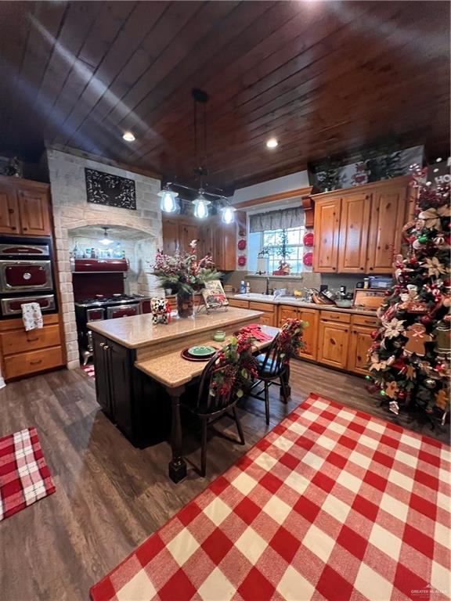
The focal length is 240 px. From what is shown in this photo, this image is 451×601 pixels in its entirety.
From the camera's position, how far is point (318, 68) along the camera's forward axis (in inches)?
74.1

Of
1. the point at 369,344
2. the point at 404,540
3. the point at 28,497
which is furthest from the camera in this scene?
the point at 369,344

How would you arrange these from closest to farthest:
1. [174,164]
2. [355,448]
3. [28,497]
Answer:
1. [28,497]
2. [355,448]
3. [174,164]

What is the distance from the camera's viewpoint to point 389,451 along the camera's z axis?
200cm

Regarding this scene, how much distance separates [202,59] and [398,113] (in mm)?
1985

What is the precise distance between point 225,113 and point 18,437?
3594mm

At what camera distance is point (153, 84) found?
2012 millimetres

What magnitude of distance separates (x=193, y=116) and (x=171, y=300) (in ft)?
9.74

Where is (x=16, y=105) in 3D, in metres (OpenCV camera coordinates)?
(-2.07, -1.93, 2.41)

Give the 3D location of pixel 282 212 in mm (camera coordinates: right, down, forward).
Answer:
(1046, -1623, 4492)

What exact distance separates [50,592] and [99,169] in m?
4.22

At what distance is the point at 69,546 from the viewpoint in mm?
1341

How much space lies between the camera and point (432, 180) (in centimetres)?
309

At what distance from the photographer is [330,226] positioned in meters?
3.53

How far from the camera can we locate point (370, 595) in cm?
113

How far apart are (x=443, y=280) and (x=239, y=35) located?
2504 millimetres

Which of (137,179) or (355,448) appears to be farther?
(137,179)

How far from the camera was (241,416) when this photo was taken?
2494 millimetres

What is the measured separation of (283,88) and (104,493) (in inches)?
135

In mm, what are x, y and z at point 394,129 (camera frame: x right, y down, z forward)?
(1853, -1879, 2678)

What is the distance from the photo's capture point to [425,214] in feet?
7.24

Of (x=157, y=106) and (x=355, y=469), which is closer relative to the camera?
(x=355, y=469)

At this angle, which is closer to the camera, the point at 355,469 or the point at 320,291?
the point at 355,469
